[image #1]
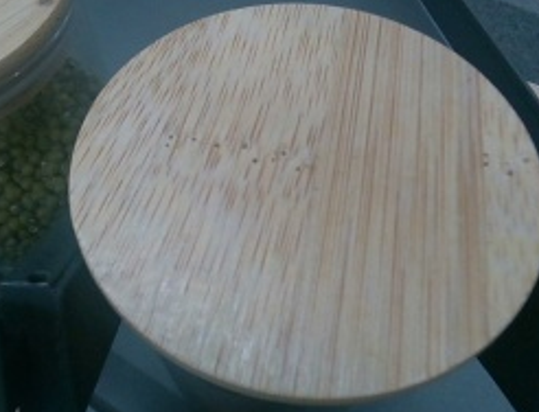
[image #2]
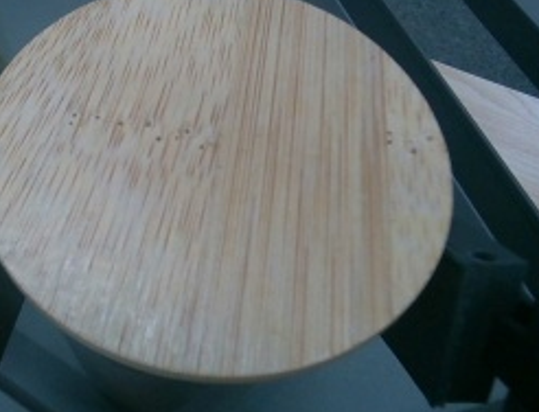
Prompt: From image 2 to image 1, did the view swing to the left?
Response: yes

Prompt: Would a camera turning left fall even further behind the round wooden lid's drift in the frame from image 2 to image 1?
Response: yes

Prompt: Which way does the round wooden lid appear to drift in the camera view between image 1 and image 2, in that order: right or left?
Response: left

